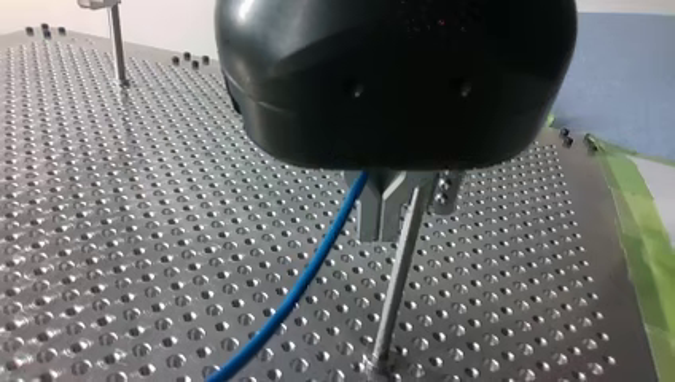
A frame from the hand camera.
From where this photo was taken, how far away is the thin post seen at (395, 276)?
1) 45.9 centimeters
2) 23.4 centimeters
2

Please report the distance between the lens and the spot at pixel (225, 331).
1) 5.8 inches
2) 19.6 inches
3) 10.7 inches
3

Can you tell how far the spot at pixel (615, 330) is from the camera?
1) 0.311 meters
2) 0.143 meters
1

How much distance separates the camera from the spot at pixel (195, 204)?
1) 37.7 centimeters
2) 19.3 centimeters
1

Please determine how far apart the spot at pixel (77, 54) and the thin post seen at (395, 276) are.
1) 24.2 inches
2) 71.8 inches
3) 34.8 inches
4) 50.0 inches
1

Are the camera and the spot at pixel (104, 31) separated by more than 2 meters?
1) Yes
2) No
2

